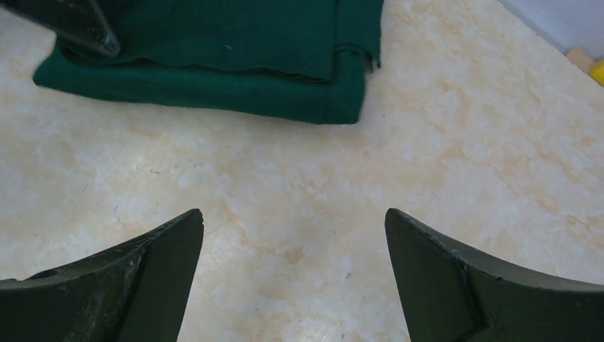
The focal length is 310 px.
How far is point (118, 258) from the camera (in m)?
0.09
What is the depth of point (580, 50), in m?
0.41
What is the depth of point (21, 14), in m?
0.22
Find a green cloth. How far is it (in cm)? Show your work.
Location: (263, 57)
Opposite edges: (44, 61), (378, 61)
Size in pixels = 378 - 44 = 334 px
True size ≈ 33.4 cm
Distance = focal length · true size / size in pixels = 310 · 33.4 / 334 = 31.0 cm
